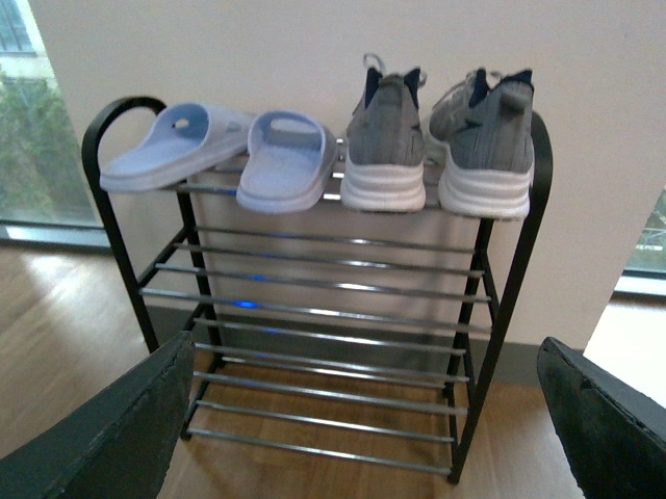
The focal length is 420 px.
Prompt: Is the white sole at (x=373, y=187) less than 30 inches away from the gripper tips or not?
Response: yep

